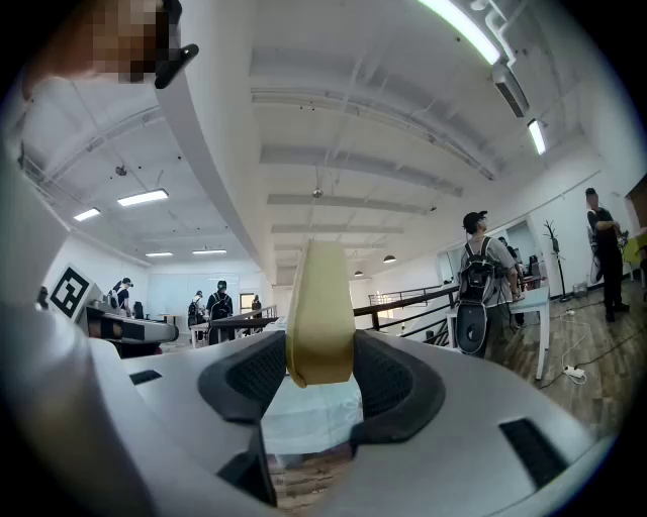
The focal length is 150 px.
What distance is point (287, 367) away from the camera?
8.8 centimetres

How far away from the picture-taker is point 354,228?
549.0 cm

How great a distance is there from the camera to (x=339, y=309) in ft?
0.322

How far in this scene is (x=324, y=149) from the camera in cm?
245.7

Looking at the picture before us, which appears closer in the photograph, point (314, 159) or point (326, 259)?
point (326, 259)

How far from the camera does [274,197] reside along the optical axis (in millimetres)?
3623

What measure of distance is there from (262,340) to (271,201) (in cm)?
401.5

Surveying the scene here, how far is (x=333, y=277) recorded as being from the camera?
0.372 feet

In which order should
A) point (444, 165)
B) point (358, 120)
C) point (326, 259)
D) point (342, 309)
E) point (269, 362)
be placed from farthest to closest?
1. point (444, 165)
2. point (358, 120)
3. point (326, 259)
4. point (342, 309)
5. point (269, 362)

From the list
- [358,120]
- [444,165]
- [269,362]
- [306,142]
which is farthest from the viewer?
[444,165]

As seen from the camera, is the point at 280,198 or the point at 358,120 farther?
the point at 280,198

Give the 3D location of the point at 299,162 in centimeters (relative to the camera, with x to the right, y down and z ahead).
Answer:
(-42.7, -171.2, 251.0)

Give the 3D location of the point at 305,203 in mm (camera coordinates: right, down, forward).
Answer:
(-453, -1369, 3839)

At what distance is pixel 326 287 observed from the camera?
0.107 meters

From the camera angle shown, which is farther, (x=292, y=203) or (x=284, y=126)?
(x=292, y=203)

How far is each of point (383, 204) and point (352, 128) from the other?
2744 millimetres

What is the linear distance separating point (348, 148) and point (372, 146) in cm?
46.1

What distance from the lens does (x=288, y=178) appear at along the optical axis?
121.35 inches

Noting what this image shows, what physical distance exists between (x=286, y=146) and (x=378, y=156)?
1770 mm

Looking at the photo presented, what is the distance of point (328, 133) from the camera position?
2.132 meters

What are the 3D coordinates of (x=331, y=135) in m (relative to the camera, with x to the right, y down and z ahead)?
(0.131, -2.019, 2.175)

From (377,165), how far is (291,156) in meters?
1.769

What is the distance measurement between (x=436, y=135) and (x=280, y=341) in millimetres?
3252
